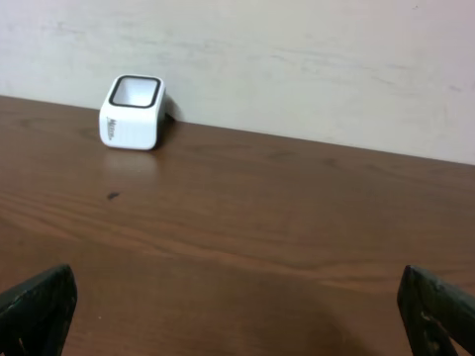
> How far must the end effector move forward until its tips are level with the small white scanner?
40.8 cm
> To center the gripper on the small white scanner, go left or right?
left
